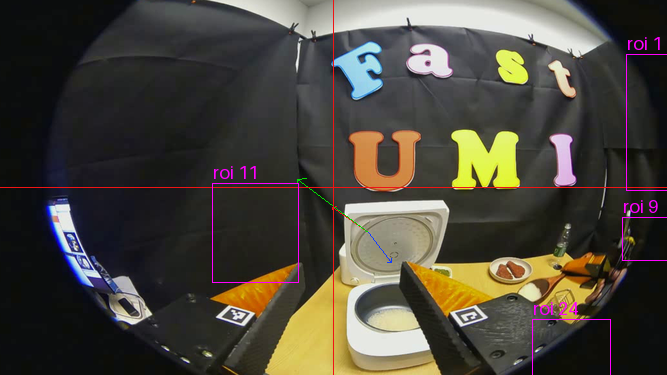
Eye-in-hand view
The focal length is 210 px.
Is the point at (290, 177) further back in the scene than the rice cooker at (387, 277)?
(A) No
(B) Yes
(B) Yes
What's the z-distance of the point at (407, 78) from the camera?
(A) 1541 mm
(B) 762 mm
(B) 762 mm
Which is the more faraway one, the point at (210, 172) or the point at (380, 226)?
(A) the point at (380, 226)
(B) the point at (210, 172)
(B) the point at (210, 172)
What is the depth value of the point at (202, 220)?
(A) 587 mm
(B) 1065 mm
(A) 587 mm
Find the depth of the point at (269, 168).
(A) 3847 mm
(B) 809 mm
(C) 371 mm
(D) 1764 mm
(B) 809 mm
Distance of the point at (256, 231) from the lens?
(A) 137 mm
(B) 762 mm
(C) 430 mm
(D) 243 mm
(B) 762 mm
